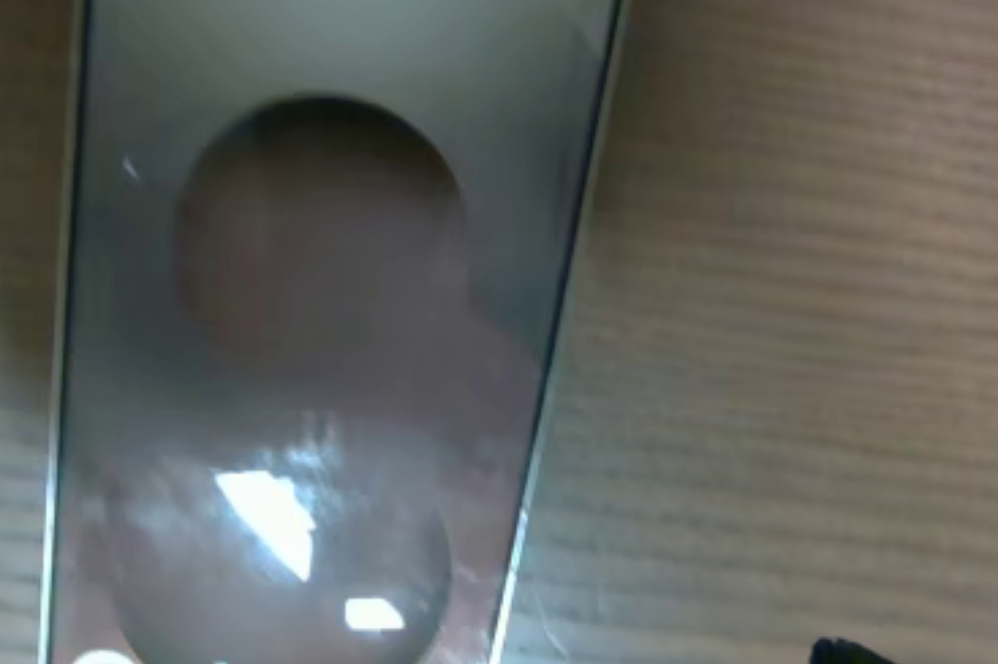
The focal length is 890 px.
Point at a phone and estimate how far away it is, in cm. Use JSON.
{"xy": [341, 93], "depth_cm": 12.9}
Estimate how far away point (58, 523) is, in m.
0.14
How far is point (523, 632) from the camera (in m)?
0.17
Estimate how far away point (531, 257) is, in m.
0.14
